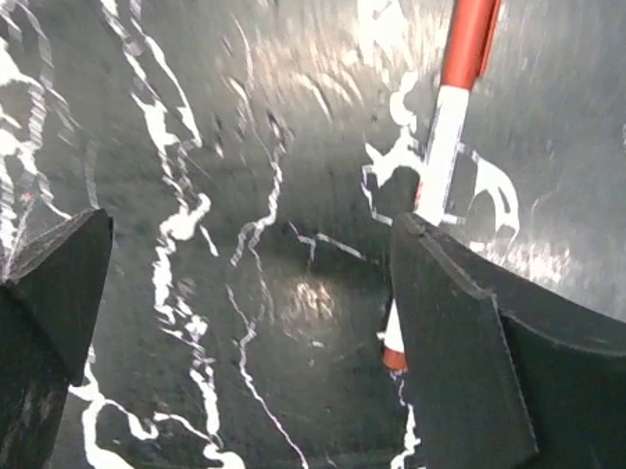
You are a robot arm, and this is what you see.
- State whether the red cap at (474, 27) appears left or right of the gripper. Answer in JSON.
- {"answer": "right"}
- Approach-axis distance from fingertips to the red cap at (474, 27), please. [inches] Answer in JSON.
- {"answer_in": 3.4}
